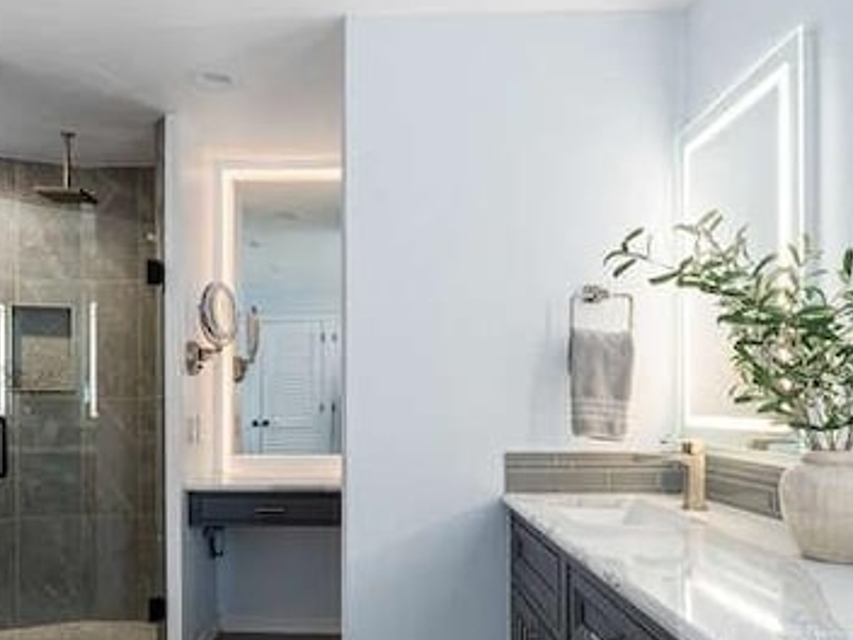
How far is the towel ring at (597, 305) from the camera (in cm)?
229.3
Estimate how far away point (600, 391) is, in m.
2.19
